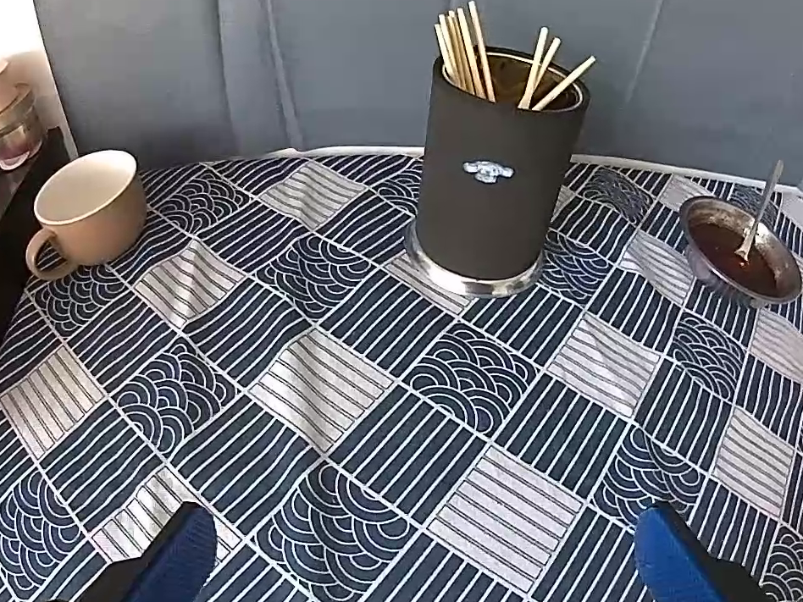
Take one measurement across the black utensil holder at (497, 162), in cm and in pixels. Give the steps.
True size ≈ 9.5 cm
Edges: (422, 170), (557, 193)
Size in the image = sqrt((557 - 422)^2 + (193 - 170)^2) = 137 px
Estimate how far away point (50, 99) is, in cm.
37.2
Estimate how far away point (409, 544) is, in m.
0.288
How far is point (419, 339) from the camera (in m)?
0.373
